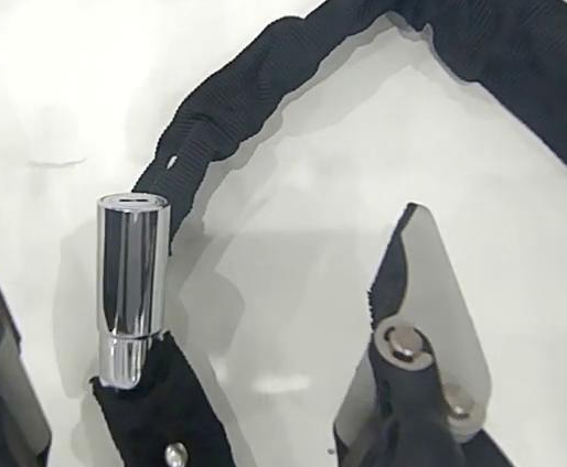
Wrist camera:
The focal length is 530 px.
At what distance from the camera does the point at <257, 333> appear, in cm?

16.3 cm from the camera.

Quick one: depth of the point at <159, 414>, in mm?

141 mm from the camera.

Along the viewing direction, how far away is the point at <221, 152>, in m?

Depth: 0.169 m.

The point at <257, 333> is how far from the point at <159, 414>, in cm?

Best guess: 3.8 cm.

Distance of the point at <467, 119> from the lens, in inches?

I'd say 7.0 in.

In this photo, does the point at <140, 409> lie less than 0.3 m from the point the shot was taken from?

Yes

